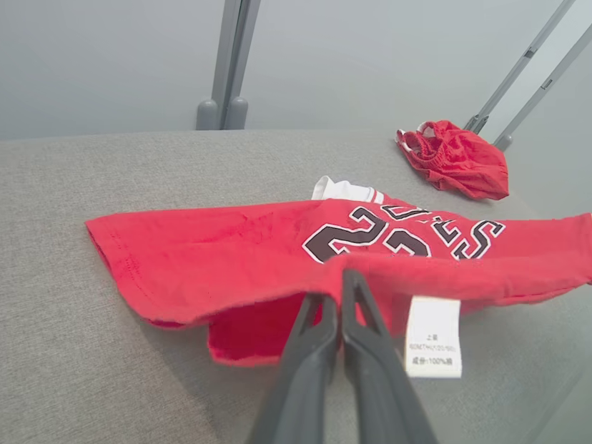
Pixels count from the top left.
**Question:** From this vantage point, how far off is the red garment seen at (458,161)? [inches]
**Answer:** Looks like 22.5 inches.

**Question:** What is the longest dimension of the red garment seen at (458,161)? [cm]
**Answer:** Best guess, 19.8 centimetres.

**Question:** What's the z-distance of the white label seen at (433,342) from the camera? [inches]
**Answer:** It's 5.3 inches away.

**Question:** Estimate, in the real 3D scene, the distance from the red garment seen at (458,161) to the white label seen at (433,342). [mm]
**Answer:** 487 millimetres or so.

